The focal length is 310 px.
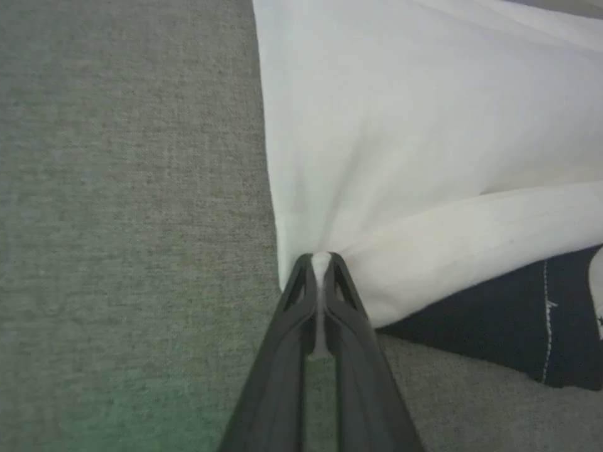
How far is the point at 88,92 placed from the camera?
5.11 inches

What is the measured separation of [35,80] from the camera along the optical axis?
0.423ft

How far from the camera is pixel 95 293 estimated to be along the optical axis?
0.332 feet

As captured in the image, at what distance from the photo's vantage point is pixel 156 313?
10.2 centimetres

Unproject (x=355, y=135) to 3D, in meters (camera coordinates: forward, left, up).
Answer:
(0.122, -0.022, 0.036)

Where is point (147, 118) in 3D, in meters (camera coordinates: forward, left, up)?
(0.128, 0.060, 0.043)

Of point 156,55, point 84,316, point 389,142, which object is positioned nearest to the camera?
point 84,316

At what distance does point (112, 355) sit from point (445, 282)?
0.363 feet

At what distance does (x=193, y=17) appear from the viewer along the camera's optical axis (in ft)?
0.523

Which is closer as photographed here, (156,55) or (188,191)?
(188,191)

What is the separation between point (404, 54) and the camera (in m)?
0.139

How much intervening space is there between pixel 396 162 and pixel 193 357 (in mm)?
100

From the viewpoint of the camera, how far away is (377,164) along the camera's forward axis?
0.391ft

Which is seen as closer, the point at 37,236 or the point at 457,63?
the point at 37,236

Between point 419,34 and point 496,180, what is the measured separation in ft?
0.268

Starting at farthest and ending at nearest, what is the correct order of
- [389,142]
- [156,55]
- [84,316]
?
[156,55] > [389,142] > [84,316]

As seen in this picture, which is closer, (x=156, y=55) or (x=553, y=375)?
(x=553, y=375)

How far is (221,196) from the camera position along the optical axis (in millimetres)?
120

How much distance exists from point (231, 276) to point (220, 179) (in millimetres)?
38

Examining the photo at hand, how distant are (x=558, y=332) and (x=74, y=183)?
7.35 inches

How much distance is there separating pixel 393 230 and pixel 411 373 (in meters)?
0.053

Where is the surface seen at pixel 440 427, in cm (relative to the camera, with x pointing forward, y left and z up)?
(10.3, -5.0, -7.4)

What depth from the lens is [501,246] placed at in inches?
4.30
